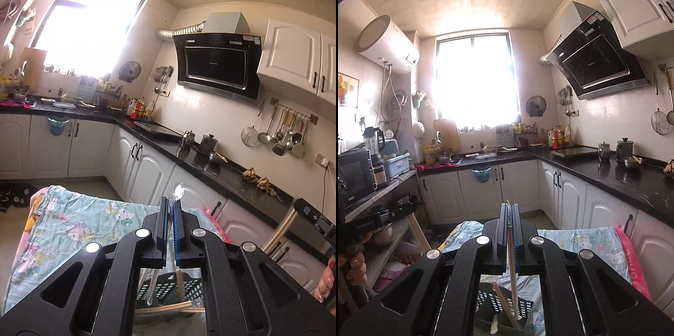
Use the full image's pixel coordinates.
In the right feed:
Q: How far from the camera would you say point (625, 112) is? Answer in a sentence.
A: Point (625, 112) sits about 92 cm away.
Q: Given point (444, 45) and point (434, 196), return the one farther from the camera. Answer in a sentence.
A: That's point (444, 45).
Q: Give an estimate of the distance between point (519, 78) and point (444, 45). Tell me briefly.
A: About 133 cm, straight-line.
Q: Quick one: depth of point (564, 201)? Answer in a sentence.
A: It's roughly 117 cm from the lens.
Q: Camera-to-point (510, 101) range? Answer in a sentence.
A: I'd estimate 203 cm.
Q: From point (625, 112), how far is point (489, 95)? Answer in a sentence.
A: My estimate is 166 cm.
